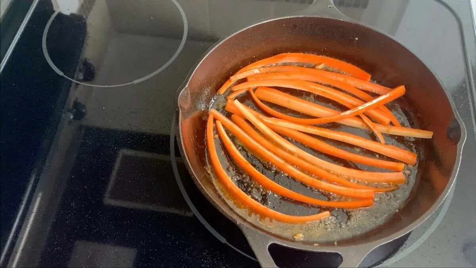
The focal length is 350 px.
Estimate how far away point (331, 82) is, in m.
0.399
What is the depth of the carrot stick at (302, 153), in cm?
34.3
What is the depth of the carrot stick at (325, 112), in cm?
37.8
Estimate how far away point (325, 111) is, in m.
0.371
